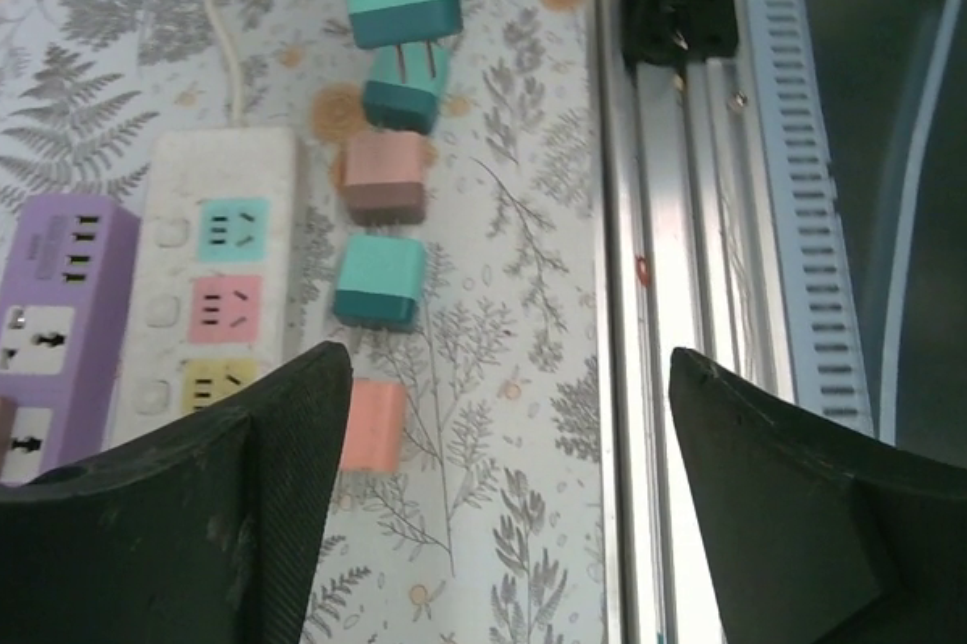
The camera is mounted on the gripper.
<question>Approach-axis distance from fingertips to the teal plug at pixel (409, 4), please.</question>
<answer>Approx. 15.2 centimetres.</answer>
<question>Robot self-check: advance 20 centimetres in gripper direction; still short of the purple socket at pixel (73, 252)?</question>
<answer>No.</answer>
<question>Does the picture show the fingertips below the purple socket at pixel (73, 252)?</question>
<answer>Yes.</answer>
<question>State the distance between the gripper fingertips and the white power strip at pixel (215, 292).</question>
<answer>Approx. 21.8 centimetres.</answer>
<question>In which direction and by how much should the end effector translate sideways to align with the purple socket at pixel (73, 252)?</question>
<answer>Left by 22.2 centimetres.</answer>
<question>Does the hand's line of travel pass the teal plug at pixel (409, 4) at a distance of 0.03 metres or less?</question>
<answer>No.</answer>
